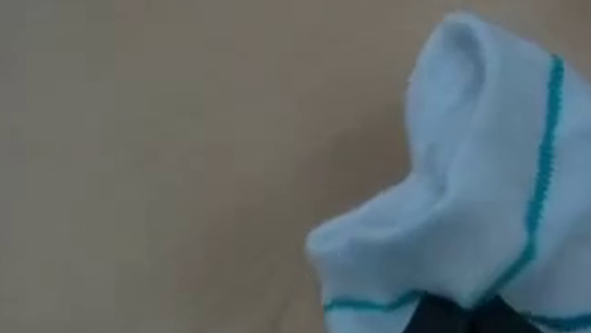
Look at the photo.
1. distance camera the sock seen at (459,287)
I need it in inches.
Maybe 3.9 in.
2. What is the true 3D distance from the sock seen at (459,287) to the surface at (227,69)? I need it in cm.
Approximately 8.4 cm.
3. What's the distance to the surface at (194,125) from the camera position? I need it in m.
0.156 m from the camera.
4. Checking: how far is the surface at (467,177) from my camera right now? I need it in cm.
I'd say 10.6 cm.
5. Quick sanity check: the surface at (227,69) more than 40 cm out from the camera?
no
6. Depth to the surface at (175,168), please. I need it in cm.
15.6 cm, roughly.
